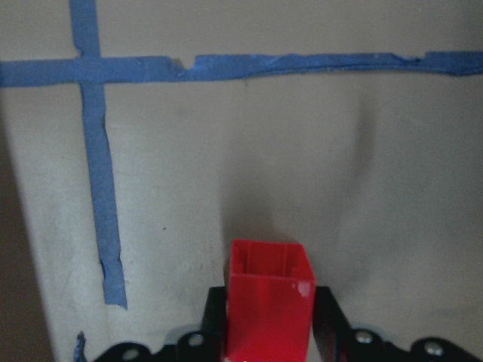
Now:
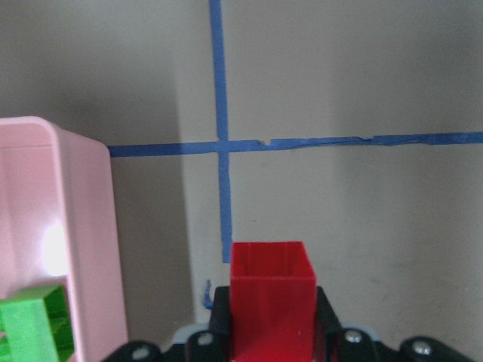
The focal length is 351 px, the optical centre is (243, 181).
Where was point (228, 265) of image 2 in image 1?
[117, 310]
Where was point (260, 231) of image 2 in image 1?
[178, 249]
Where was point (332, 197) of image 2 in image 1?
[326, 184]
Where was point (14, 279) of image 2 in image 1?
out of view
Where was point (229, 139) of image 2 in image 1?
[103, 53]
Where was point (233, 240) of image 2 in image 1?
[125, 263]
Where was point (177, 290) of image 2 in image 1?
[26, 351]
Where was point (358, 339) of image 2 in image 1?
on the gripper
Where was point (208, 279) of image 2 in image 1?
[81, 331]
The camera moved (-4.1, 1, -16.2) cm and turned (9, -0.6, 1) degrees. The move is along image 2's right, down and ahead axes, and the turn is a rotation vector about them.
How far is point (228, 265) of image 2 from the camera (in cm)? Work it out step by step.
Match in image 1: (117, 310)
Lens distortion: small
With the camera's turn undone = (117, 310) rotated by (-9, 0.6, -1) degrees = (115, 379)
Parallax in y = 379 - 265 = 114 px
Pixels from centre = 379 - 181 = 198 px
Depth = (focal length · move down - pixels from centre · move ahead) / parallax = (351 · 1 - 198 · (-16.2)) / 114 = (351 - (-3207.6)) / 114 = 3558.6 / 114 = 31.2 cm
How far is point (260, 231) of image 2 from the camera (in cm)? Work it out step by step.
Match in image 1: (178, 249)
Lens distortion: small
With the camera's turn undone = (178, 249) rotated by (-9, 0.6, -1) degrees = (181, 309)
Parallax in x = 181 - 260 = -79 px
Pixels from centre = 181 - 243 = -62 px
Depth = (focal length · move right - pixels from centre · move ahead) / parallax = (351 · (-4.1) - (-62) · (-16.2)) / (-79) = (-1439.1 - 1004.4) / (-79) = -2443.5 / (-79) = 30.9 cm
